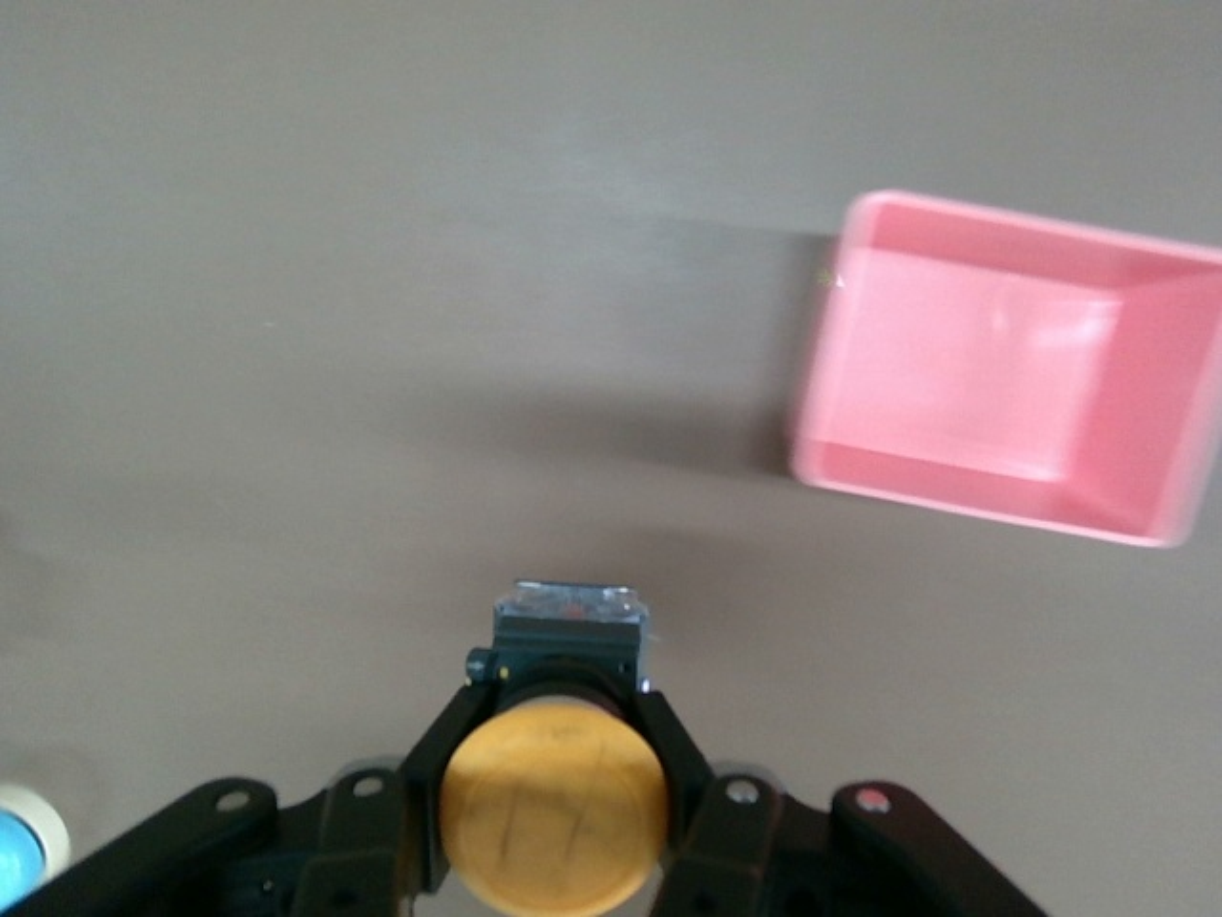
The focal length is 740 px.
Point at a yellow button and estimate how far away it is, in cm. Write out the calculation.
Location: (554, 791)
Edges: (442, 809), (667, 809)
Size in pixels = 667 - 442 = 225 px
True size ~ 3.8 cm
Distance = focal length * true size / size in pixels = 740 * 3.8 / 225 = 12.5 cm
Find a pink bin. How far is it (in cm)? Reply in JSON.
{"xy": [1016, 367], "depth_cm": 33.7}
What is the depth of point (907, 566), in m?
0.357
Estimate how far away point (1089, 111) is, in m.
0.318
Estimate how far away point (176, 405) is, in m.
0.355
